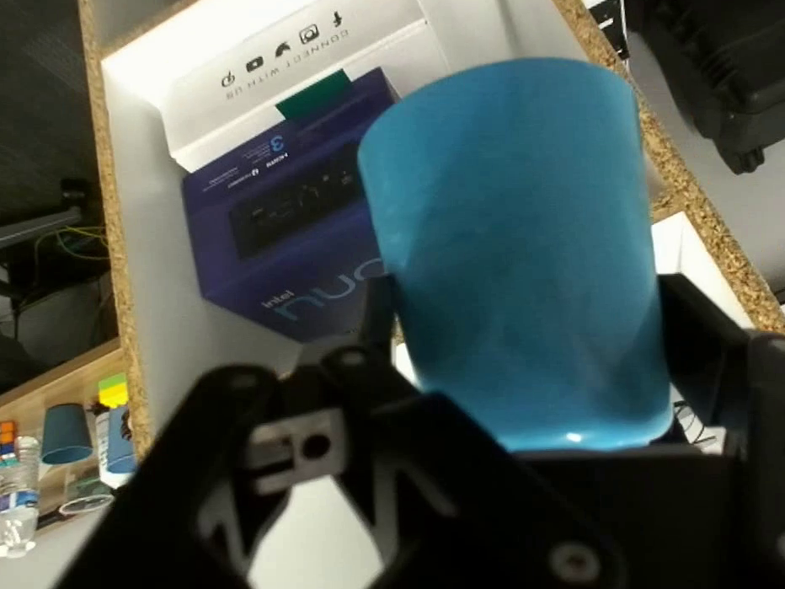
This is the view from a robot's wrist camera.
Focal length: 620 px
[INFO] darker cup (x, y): (65, 435)
